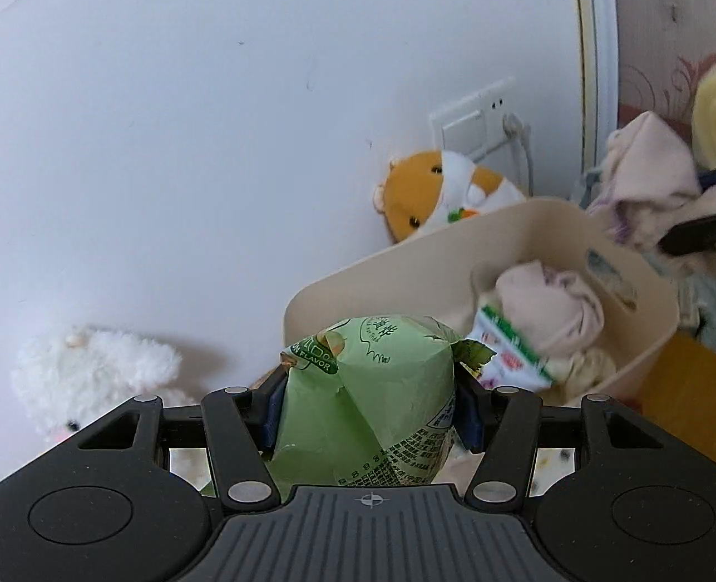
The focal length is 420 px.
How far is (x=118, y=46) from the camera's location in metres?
0.23

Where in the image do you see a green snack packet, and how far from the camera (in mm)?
[369, 398], 110 mm

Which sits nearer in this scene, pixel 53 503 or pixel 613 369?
pixel 53 503

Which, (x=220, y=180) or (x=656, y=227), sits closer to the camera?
(x=656, y=227)

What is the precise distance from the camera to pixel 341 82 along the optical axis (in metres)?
0.36

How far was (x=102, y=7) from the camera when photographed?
0.678 ft

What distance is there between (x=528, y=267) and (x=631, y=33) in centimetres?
51.8

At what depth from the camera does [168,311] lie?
1.192 ft

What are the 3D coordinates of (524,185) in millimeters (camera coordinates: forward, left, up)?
(587, -255, 161)

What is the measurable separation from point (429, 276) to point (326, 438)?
0.31m

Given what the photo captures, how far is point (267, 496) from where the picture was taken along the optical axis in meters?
0.06

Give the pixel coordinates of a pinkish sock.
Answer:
[547,309]

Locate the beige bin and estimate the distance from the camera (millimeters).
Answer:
(402, 264), 388 millimeters

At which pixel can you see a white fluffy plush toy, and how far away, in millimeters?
[96, 375], 258 millimeters

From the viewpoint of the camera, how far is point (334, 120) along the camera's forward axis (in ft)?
1.23

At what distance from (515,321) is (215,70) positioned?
0.33 meters

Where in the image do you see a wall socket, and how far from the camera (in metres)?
(477, 122), 0.481 metres

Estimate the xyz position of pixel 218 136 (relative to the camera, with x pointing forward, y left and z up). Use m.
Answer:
(0.318, 0.118, 0.128)

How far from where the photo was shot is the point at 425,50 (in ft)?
1.29

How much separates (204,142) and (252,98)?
55 mm

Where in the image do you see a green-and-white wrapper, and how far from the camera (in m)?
(508, 353), 0.326 m

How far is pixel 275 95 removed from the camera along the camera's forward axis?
32.8cm

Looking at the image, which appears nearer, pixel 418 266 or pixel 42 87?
pixel 42 87
